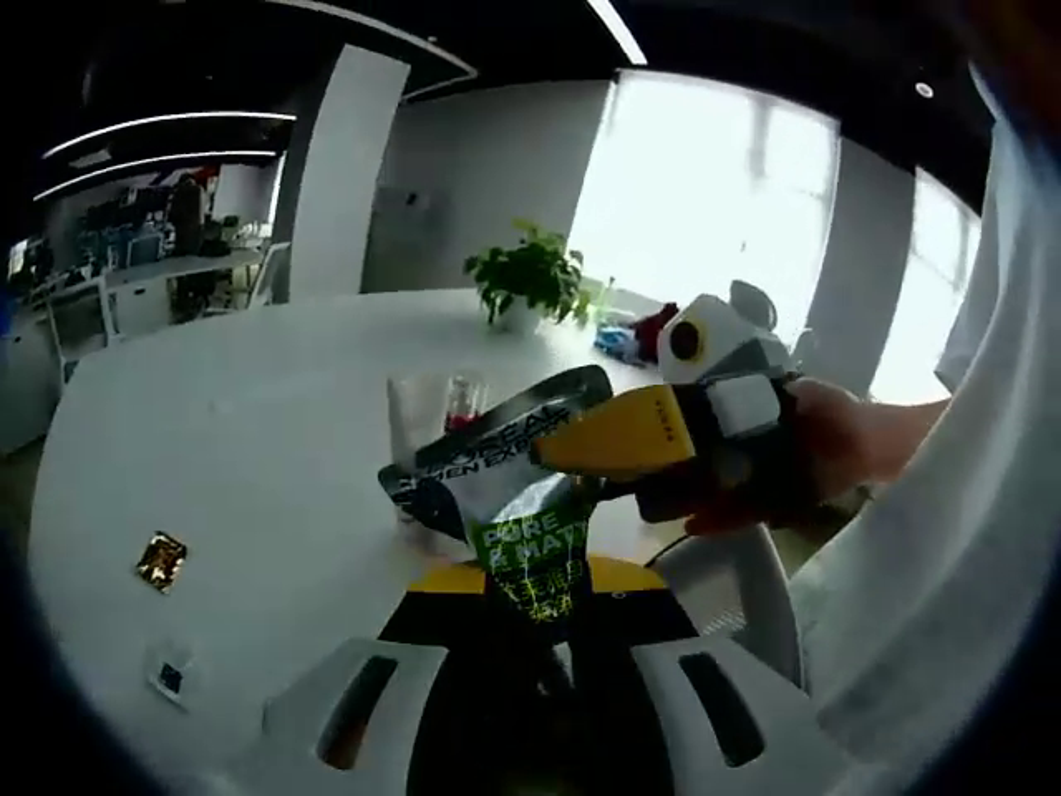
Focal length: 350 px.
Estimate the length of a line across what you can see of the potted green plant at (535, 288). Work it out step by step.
Actual span ≈ 29.6 cm
Edges: (504, 249), (561, 321)
Apparent span = √((561 − 504)² + (321 − 249)²) = 92 px
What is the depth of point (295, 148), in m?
1.804
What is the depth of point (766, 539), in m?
0.210
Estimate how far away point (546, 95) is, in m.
2.147
